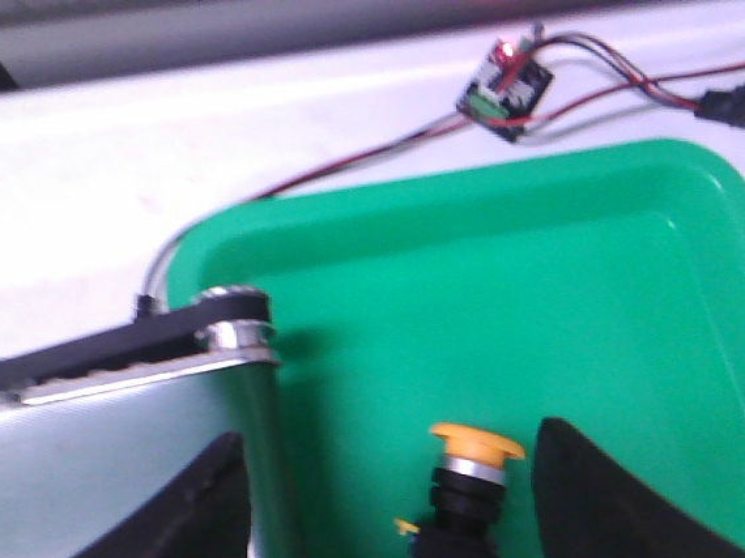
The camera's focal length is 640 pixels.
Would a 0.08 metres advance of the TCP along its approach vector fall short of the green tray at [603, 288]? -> Yes.
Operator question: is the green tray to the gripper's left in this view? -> No.
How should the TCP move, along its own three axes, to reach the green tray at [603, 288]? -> 0.101 metres right, 0.031 metres down and 0.187 metres forward.
